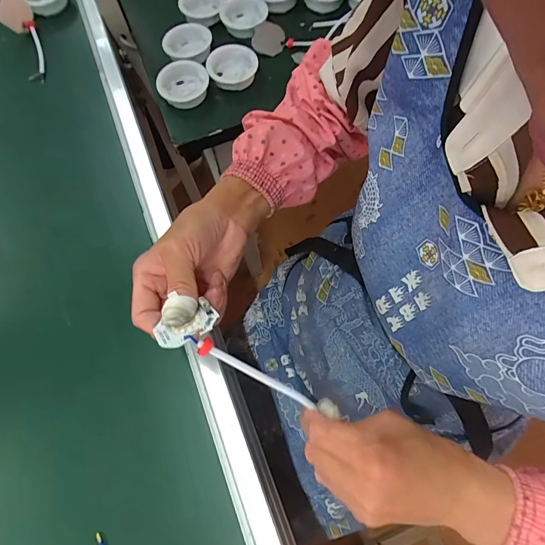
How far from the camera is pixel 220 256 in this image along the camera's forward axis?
12.65 inches

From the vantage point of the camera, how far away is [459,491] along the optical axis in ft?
0.79

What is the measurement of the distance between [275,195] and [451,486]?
0.28 meters

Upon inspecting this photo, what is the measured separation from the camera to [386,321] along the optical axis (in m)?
0.35

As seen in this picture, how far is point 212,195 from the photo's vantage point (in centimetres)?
32.6

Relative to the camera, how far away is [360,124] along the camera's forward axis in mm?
368

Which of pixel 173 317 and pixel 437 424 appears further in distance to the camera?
pixel 437 424

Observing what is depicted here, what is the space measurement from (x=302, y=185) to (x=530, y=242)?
0.23 metres

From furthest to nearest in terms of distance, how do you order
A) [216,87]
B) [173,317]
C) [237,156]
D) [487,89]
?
1. [216,87]
2. [237,156]
3. [173,317]
4. [487,89]

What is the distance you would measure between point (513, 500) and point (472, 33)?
0.30 meters

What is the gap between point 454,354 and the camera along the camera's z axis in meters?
0.29

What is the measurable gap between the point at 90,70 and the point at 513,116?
1.753 feet

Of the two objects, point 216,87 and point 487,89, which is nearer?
point 487,89

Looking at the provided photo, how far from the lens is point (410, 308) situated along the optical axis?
324 millimetres

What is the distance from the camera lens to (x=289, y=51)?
55.2 cm

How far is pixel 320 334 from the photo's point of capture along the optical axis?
0.46 m

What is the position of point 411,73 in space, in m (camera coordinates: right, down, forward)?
(0.095, -0.136, 0.250)

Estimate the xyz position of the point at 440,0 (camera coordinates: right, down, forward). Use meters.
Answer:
(0.100, -0.163, 0.219)

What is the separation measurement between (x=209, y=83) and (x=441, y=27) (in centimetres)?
35.6

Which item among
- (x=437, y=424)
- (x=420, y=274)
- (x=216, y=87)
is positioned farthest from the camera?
(x=216, y=87)

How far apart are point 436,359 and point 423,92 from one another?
211 millimetres

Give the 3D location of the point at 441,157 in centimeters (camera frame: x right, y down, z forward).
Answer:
(11.6, -7.9, 25.2)

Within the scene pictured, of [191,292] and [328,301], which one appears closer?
[191,292]
